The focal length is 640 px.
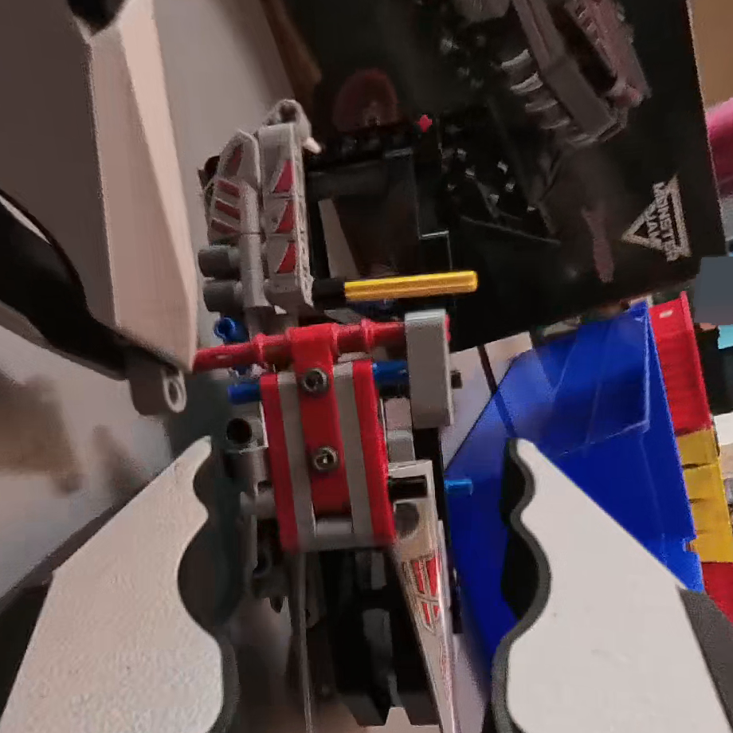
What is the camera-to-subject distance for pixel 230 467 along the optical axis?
5.19 inches

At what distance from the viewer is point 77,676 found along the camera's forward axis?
70mm

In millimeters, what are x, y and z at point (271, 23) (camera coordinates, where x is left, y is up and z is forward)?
(38, 129, 286)

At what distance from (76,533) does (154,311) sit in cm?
5.7

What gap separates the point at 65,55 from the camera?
3.10 inches

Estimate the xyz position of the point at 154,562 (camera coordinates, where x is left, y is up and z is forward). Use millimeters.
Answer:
(31, -29, 90)

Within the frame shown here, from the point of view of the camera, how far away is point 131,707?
66mm

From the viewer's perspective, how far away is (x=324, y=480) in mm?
127

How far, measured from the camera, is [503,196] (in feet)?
0.887

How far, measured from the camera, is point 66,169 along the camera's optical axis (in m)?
0.088

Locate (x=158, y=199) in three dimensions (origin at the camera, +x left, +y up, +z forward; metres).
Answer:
(0.029, 0.022, 0.097)

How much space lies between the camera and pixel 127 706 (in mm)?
66

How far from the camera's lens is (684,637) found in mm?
77
